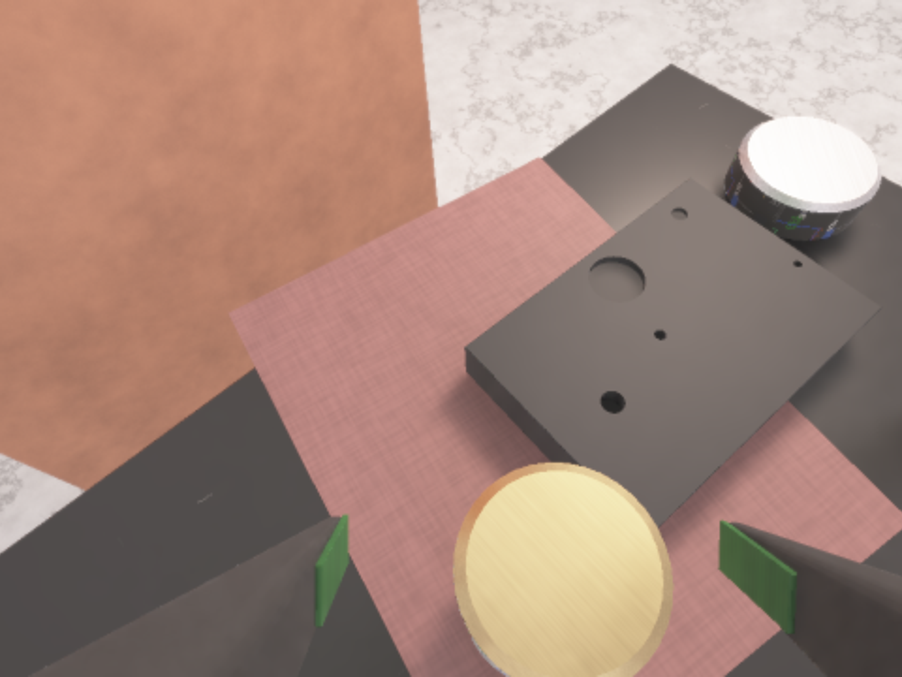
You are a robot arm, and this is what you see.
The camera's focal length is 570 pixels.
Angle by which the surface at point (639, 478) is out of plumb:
90 deg
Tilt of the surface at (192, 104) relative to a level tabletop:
90 deg
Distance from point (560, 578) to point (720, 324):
199 mm
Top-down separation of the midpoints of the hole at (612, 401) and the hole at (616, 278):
78 mm
